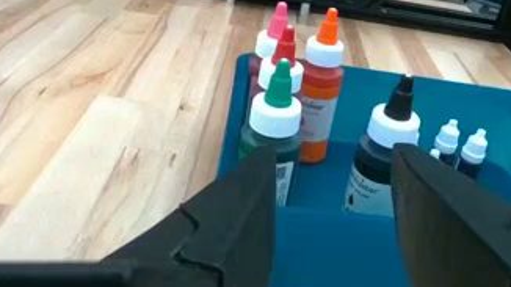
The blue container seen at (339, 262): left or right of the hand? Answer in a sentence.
For the blue container, it's right.

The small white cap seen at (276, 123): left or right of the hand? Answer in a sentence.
For the small white cap seen at (276, 123), it's left.

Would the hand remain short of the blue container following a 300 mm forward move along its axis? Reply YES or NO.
NO

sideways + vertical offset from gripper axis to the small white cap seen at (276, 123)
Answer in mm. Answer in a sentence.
The alignment correction needed for the small white cap seen at (276, 123) in the gripper's frame is 19 mm to the left and 59 mm down.

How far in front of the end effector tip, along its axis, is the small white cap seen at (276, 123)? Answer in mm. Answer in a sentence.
The small white cap seen at (276, 123) is 153 mm ahead.

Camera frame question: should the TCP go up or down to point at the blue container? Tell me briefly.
Needs to go down.

